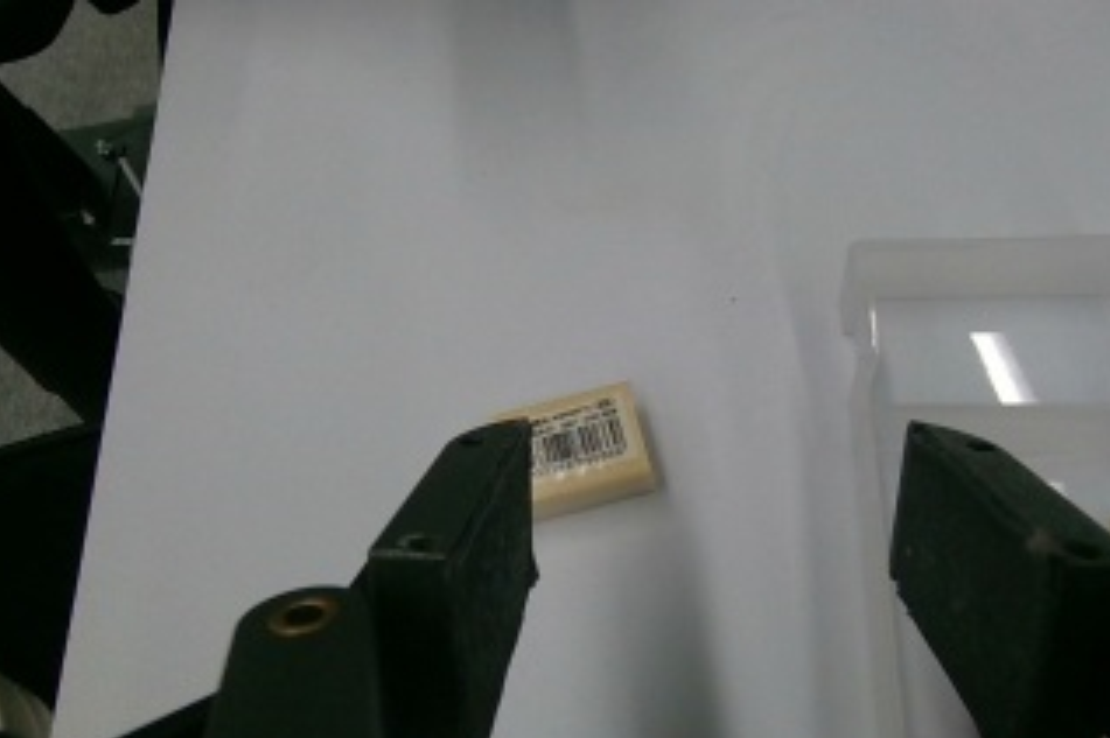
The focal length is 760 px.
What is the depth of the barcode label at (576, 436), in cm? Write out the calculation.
Actual size ≈ 1.2 cm
Endpoints: (570, 411), (584, 465)
Size in pixels = √((584 - 570)² + (465 - 411)²) = 56 px
Distance from the camera = focal length × actual size / size in pixels = 760 × 1.2 / 56 = 16.3 cm
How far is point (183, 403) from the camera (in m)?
0.190
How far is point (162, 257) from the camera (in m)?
0.213
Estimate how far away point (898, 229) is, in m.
0.197
